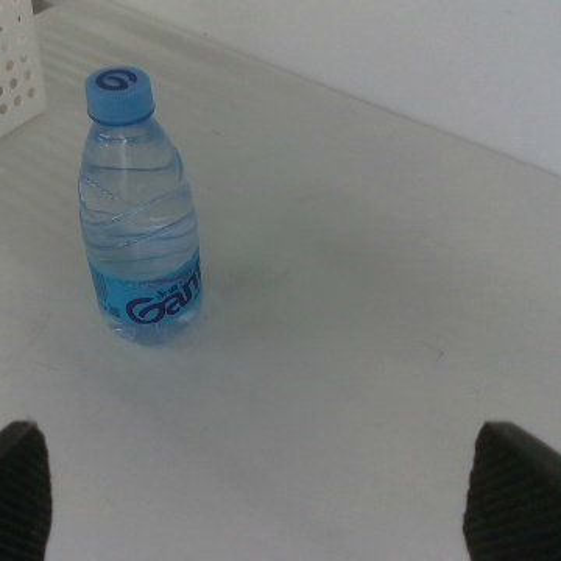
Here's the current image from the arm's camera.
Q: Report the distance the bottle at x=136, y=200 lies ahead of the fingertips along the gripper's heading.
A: approximately 9.6 in
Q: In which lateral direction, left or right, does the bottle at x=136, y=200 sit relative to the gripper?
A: left
